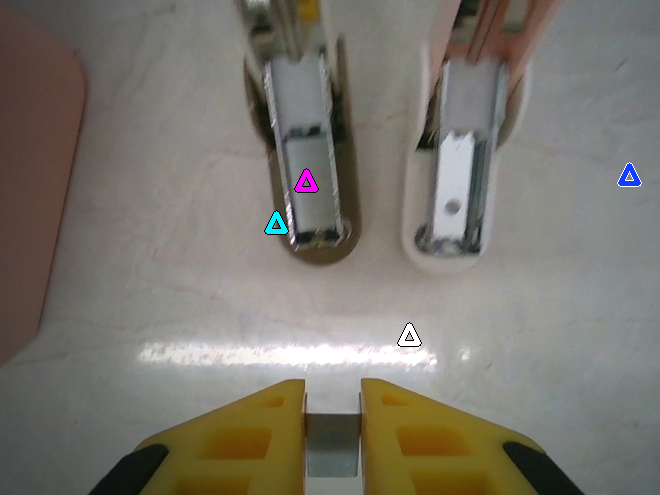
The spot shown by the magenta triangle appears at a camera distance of 0.12 m.
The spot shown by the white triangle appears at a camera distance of 0.14 m.
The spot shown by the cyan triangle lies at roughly 0.13 m from the camera.
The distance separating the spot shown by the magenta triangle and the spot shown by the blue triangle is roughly 0.10 m.
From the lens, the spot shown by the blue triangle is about 0.13 m away.
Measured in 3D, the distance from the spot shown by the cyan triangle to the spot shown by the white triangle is 0.06 m.
